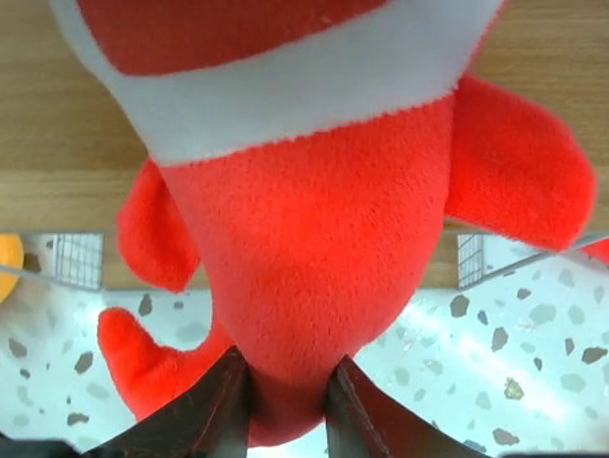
The left-right offset of the toy at 302,101 with respect to the end effector is 0.3 centimeters right.
From the viewpoint of this photo, the toy at 302,101 is 9.2 centimeters away.
